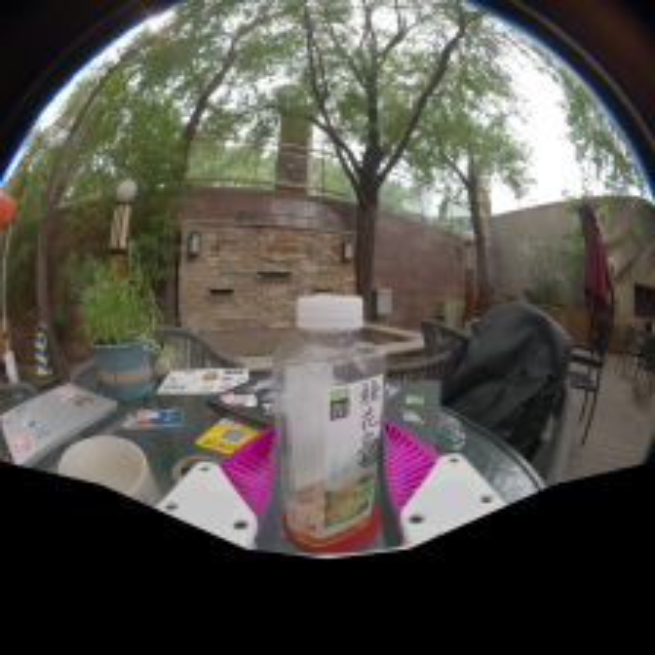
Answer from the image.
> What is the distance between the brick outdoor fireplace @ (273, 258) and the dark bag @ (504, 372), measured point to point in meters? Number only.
3.31
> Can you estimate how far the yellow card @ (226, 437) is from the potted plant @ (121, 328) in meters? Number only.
0.39
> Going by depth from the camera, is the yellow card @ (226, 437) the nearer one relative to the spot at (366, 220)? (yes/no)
yes
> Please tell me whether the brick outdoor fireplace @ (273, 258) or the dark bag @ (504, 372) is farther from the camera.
brick outdoor fireplace
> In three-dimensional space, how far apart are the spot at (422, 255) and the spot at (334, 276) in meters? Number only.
1.87
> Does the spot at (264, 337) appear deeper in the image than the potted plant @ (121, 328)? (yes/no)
yes
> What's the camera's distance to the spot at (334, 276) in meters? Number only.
3.80
